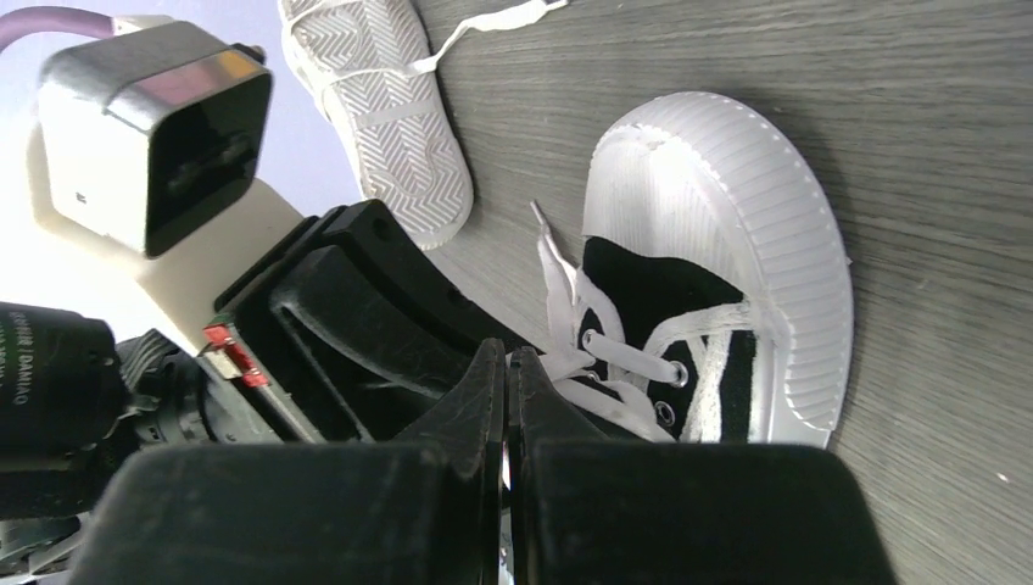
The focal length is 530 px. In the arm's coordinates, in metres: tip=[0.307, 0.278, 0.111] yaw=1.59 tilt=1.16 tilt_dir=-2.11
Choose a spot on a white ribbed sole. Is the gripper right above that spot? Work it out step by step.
White ribbed sole: pixel (726, 210)
Spot straight below the gripper: (508, 354)
Gap right in the picture ≈ 0.018 m
Gap up in the picture ≈ 0.040 m
Picture right, in the arm's axes = (cos(yaw), sin(yaw)) = (cos(1.59), sin(1.59)) = (-0.019, 1.000)
Picture up, in the arm's axes = (-sin(yaw), cos(yaw)) = (-1.000, -0.019)
Move = gap right × picture right + gap up × picture up = 0.018 × (-0.019, 1.000) + 0.040 × (-1.000, -0.019) = (-0.040, 0.017) m
Goal = tip + move = (0.307, 0.278) + (-0.040, 0.017) = (0.267, 0.295) m
Distance to move = √((-0.040)² + 0.017²) = 0.043 m
Lined up (within 0.02 m)? 0.043 ≥ 0.02, so no
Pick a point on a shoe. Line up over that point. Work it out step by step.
Shoe: pixel (701, 310)
Spot straight below the gripper: (508, 354)
Gap right in the picture ≈ 0.017 m
Gap up in the picture ≈ 0.010 m
Picture right, in the arm's axes = (cos(yaw), sin(yaw)) = (cos(1.59), sin(1.59)) = (-0.019, 1.000)
Picture up, in the arm's axes = (-sin(yaw), cos(yaw)) = (-1.000, -0.019)
Move = gap right × picture right + gap up × picture up = 0.017 × (-0.019, 1.000) + 0.010 × (-1.000, -0.019) = (-0.010, 0.017) m
Goal = tip + move = (0.307, 0.278) + (-0.010, 0.017) = (0.297, 0.295) m
Distance to move = √((-0.010)² + 0.017²) = 0.01972 m
Lined up to begin with (within 0.02 m)? 0.01972 < 0.02, so yes
